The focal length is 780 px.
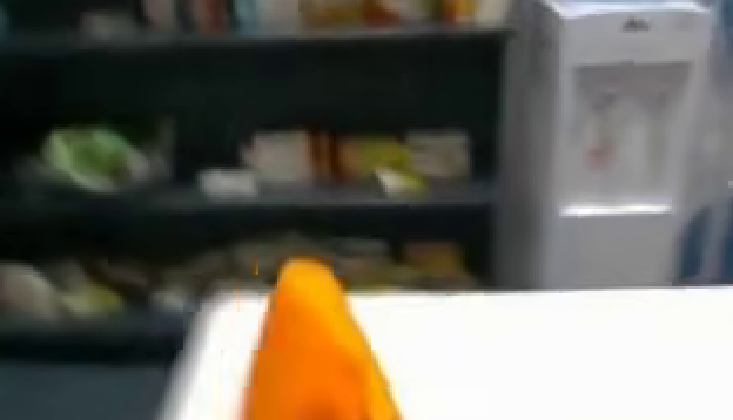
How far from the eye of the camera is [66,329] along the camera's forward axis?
193.6 centimetres

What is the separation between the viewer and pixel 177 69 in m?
1.931

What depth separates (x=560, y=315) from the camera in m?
0.657

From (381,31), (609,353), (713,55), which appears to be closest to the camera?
(609,353)

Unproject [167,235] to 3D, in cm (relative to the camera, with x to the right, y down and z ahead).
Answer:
(-53.4, 7.1, 206.2)

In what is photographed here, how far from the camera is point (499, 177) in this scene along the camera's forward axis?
74.26 inches

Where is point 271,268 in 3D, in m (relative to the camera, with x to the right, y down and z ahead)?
(-0.248, 0.154, 2.001)

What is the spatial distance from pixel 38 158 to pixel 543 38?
119.7cm

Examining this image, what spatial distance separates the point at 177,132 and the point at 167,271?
367mm

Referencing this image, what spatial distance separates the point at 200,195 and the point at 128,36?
0.385 m

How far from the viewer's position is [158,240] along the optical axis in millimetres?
2070

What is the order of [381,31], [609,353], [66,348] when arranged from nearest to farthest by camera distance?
[609,353] < [381,31] < [66,348]

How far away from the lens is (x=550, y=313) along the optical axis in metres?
0.661

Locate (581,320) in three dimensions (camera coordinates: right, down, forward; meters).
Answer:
(0.178, 0.092, 0.648)

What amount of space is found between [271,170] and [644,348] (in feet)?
4.536

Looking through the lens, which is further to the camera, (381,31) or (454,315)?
(381,31)

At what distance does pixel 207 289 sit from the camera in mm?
2004

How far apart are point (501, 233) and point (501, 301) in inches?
51.20

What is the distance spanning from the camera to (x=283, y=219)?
2.006m

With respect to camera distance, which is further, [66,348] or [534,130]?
[66,348]

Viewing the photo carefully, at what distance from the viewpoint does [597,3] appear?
1601 mm

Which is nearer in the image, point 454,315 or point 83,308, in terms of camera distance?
point 454,315

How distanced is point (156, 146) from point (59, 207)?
11.57 inches
